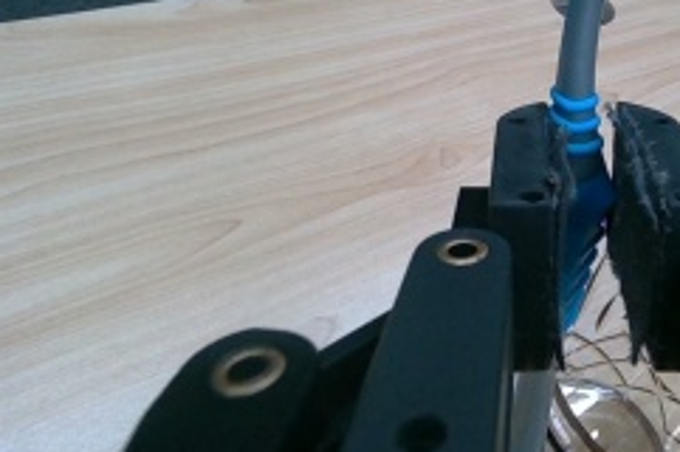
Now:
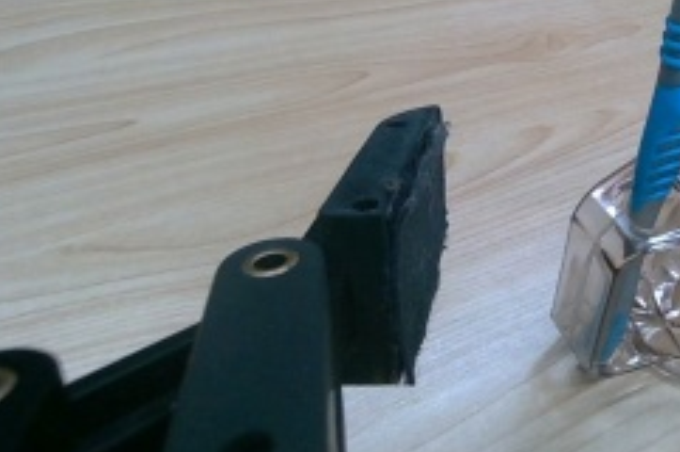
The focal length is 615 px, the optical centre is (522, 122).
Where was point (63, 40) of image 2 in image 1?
out of view
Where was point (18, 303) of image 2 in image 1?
out of view
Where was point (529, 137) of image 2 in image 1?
hidden
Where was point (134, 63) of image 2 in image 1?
out of view
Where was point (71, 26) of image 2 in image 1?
out of view
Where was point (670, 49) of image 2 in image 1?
moved
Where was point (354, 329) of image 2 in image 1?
on the gripper
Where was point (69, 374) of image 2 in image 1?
out of view
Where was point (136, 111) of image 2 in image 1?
out of view
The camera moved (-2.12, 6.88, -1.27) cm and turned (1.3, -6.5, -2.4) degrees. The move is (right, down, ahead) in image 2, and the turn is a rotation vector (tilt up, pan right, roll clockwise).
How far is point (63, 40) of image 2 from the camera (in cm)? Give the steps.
Same point in image 1: out of view, so can't triangulate
Depth ≈ 27.7 cm
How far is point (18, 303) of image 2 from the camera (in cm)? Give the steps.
Same point in image 1: out of view, so can't triangulate
Depth ≈ 19.1 cm
